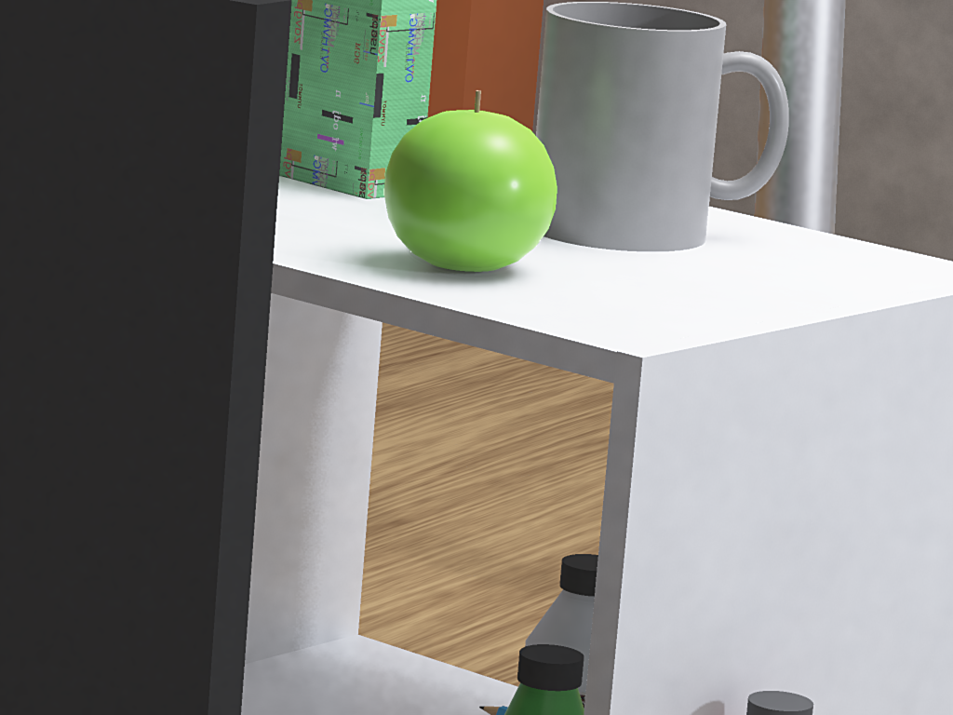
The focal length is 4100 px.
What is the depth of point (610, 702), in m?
1.828
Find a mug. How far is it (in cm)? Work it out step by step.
Pixel: (641, 123)
Endpoints: (537, 119), (785, 140)
Apparent size = √((785 − 537)² + (140 − 119)²) = 249 px
True size ≈ 12.6 cm
Distance = focal length × true size ÷ apparent size = 4100 × 12.6 ÷ 249 = 207.5 cm
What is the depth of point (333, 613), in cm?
233.4
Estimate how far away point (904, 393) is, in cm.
196.5
